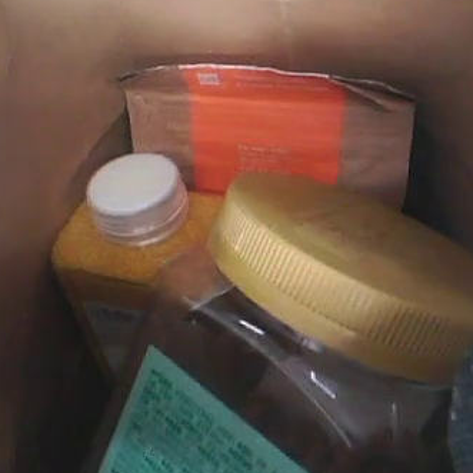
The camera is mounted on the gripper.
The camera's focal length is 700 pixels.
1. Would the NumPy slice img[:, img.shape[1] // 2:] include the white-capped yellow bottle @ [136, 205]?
no
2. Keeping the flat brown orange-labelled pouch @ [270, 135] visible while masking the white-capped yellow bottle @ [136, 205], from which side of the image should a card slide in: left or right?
left
